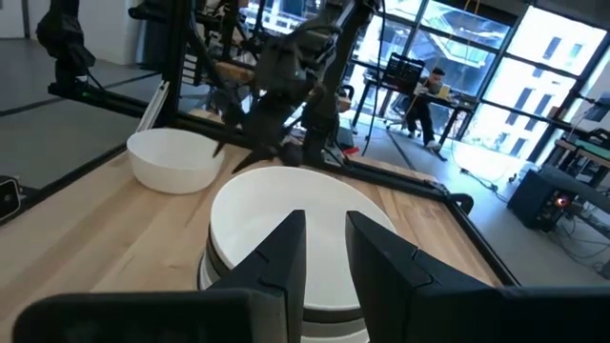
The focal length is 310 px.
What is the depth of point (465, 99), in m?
4.39
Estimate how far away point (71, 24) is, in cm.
67.0
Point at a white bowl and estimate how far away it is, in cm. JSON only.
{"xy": [172, 153], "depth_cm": 58.0}
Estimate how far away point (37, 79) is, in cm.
292.0
